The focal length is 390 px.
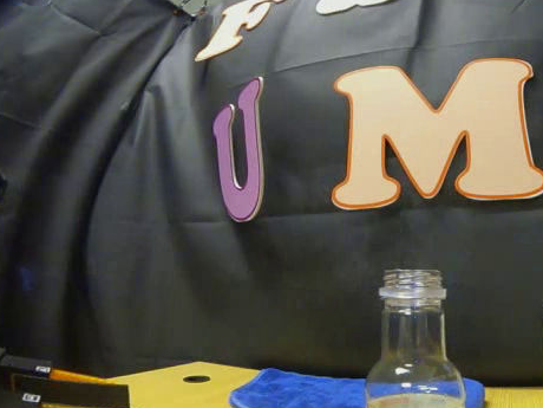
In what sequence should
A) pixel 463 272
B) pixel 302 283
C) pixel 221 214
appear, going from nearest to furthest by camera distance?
pixel 463 272 → pixel 302 283 → pixel 221 214

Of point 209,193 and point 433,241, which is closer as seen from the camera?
point 433,241

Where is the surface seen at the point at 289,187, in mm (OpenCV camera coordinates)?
(32, -33, 693)

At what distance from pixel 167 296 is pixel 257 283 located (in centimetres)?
23.8

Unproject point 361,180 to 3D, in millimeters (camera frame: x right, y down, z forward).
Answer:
(142, -43, 602)

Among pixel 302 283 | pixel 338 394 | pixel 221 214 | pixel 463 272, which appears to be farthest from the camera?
pixel 221 214

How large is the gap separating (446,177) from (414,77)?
22.6cm

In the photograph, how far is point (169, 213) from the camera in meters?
0.827

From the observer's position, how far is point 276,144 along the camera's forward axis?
0.740 m

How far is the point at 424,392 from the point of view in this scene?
0.149 m

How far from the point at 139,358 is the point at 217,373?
0.801 ft

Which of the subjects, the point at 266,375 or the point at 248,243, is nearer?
the point at 266,375

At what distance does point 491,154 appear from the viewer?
489 millimetres

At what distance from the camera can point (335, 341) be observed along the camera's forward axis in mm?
603

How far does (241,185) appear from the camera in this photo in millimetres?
771

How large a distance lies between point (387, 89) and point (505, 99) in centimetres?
20.1

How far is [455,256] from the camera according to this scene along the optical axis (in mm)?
489

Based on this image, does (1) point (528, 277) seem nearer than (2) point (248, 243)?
Yes

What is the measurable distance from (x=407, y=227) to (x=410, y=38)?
419 millimetres

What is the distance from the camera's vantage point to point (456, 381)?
0.154m

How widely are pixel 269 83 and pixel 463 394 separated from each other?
78.3cm

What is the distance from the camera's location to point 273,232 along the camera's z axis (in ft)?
2.283

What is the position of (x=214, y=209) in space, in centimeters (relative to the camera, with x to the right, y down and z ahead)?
(-12.3, 0.9, 80.7)
